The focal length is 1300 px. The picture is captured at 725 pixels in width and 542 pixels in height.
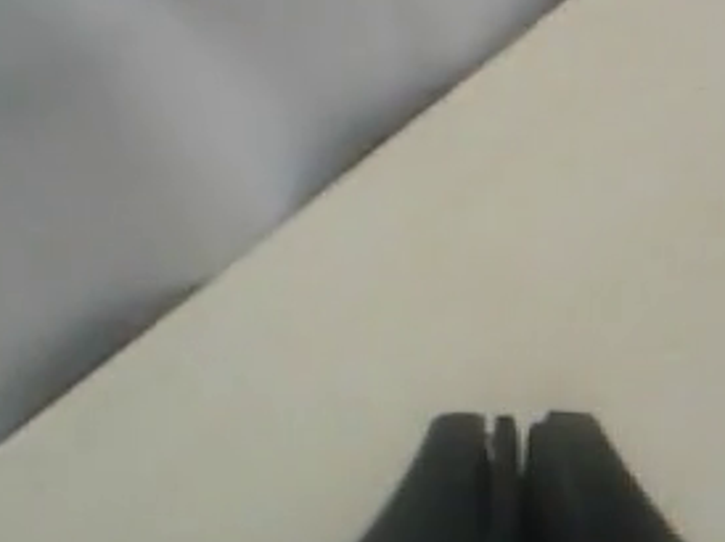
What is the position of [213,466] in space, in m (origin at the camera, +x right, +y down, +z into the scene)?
(-0.052, 0.069, 0.479)

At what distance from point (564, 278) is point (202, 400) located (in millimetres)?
142

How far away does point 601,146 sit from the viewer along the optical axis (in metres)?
0.512

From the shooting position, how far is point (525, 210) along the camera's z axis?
1.656 feet

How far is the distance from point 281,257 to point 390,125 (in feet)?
0.304

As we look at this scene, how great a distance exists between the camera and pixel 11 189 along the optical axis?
48.5 centimetres

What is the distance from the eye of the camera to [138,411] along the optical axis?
1.658ft

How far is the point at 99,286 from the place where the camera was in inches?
20.86

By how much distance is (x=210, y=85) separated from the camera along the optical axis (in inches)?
20.28

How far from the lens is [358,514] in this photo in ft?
1.462

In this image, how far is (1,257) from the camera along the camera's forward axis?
496 mm

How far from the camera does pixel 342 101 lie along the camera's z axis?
562mm

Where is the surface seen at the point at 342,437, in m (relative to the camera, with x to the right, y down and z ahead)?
(-0.007, 0.059, 0.467)

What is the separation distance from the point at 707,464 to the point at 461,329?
4.29 inches

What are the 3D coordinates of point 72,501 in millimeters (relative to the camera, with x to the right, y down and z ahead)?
(-102, 82, 490)

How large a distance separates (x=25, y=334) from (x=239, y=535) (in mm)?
125

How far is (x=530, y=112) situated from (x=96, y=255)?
0.182 metres

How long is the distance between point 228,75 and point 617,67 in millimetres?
160
